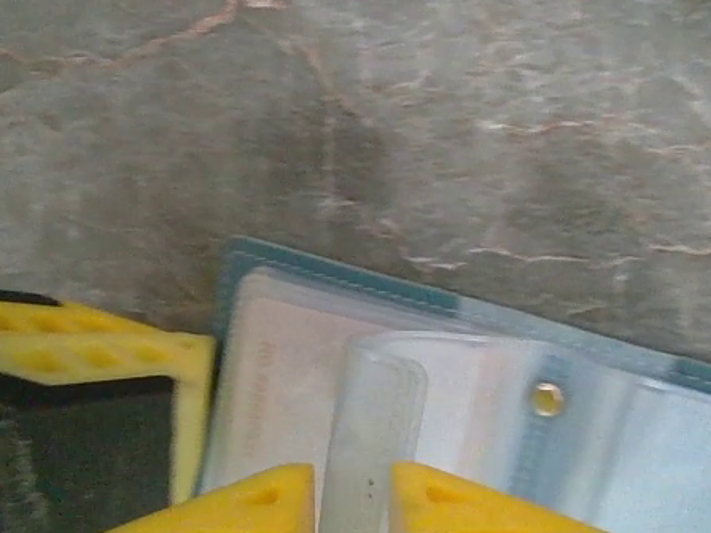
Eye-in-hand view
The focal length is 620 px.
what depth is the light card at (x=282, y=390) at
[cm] About 14.8 cm.
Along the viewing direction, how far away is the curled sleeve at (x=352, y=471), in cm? Somewhere near 14.0 cm.
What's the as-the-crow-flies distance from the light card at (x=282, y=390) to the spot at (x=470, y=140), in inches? I get 2.8 in.
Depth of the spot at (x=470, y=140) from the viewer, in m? It's about 0.130 m away.
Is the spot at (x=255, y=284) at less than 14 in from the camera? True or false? true
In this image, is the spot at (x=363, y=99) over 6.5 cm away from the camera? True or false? true
